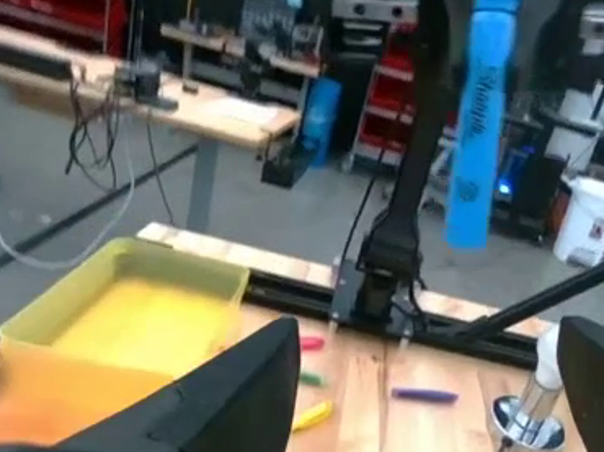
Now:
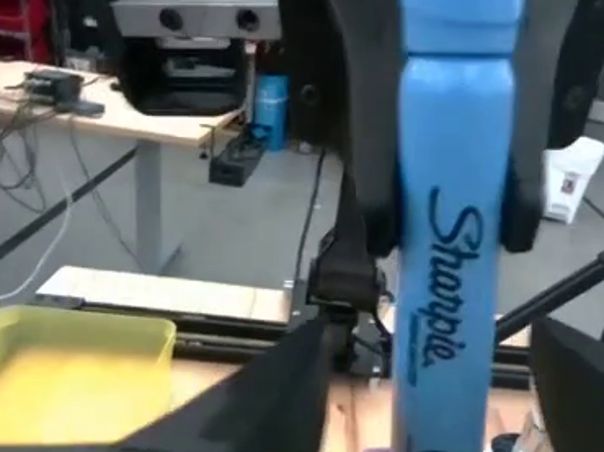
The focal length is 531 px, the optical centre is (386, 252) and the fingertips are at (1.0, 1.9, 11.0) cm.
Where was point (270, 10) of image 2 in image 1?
[410, 7]
